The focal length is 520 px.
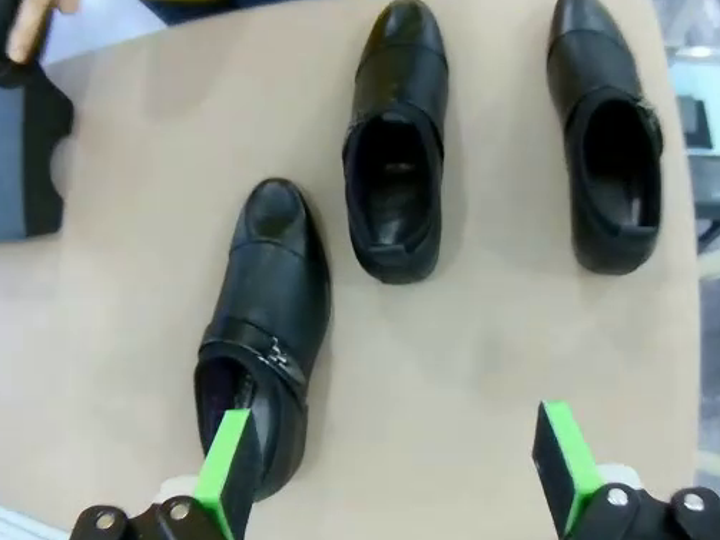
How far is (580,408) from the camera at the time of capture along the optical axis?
0.399 metres

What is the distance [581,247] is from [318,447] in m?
0.282

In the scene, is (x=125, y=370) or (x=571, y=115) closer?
(x=571, y=115)

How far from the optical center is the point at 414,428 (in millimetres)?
428

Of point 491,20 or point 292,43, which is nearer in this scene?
point 491,20

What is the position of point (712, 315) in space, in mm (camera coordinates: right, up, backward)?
(926, -122, -1147)

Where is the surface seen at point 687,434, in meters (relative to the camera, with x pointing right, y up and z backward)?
(0.284, -0.145, -0.374)

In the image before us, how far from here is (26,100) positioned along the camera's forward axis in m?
0.466

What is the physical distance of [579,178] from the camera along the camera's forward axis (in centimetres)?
34.1

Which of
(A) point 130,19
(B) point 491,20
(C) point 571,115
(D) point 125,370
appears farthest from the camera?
(A) point 130,19

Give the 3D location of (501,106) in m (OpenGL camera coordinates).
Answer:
(0.127, 0.148, -0.444)

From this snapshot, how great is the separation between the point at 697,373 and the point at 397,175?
0.312 meters

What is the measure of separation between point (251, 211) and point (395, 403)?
0.207 m

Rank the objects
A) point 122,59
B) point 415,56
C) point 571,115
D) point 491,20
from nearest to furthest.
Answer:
point 571,115 → point 415,56 → point 491,20 → point 122,59

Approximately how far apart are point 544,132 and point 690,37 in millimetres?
1207

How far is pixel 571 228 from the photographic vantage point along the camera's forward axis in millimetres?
416

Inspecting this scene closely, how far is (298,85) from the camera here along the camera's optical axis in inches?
19.33

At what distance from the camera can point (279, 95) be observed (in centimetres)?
49.4

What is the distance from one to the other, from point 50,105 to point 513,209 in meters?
0.515

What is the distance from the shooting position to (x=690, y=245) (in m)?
0.392

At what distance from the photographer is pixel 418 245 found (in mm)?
361

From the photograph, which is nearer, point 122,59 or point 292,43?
point 292,43

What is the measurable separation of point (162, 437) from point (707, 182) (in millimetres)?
952
